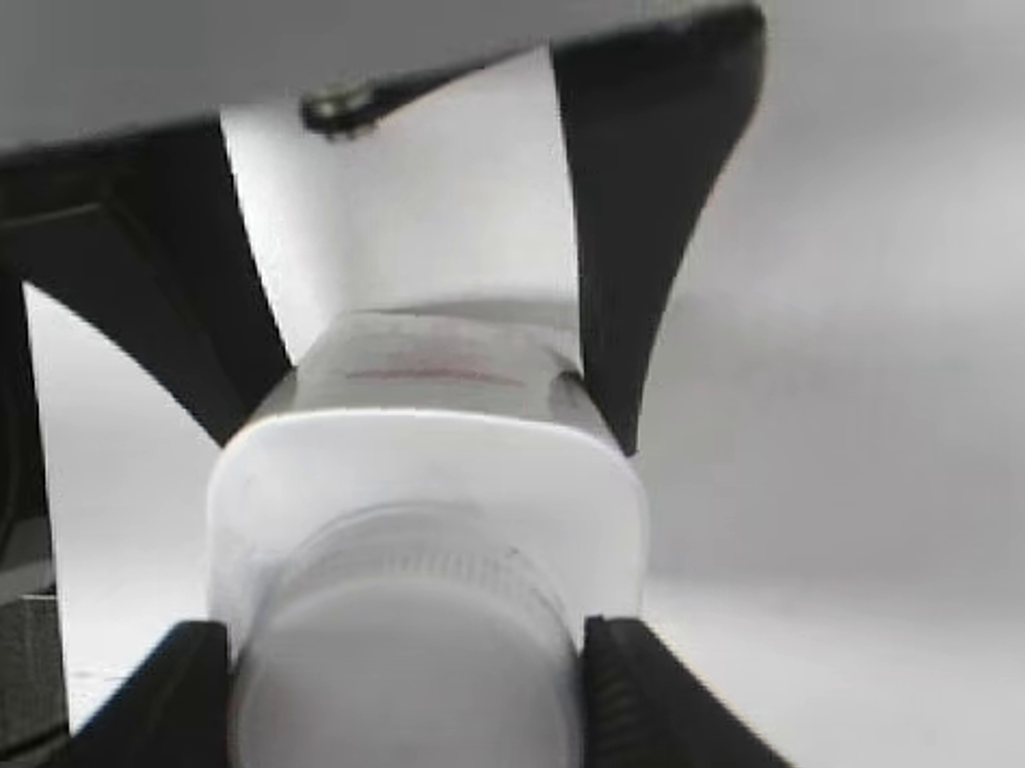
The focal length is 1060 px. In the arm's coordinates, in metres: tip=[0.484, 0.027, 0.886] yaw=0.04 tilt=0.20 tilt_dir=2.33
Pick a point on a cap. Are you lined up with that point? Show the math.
Cap: at (405, 738)
Spot straight below the gripper: (410, 702)
Gap right in the image ~ 0.000 m
Gap up in the image ~ 0.002 m
Image right, in the arm's axes = (cos(yaw), sin(yaw)) = (cos(0.04), sin(0.04)) = (0.999, 0.040)
Image up, in the arm's axes = (-sin(yaw), cos(yaw)) = (-0.040, 0.999)
Move = gap right * image right + gap up * image up = 0.000 * (0.999, 0.040) + 0.002 * (-0.040, 0.999) = (0.000, 0.002) m
Target = tip + move = (0.484, 0.027) + (0.000, 0.002) = (0.484, 0.029) m
Length of the move = sqrt(0.000**2 + 0.002**2) = 0.002 m
Lined up (within 0.02 m)? 0.002 < 0.02, so yes
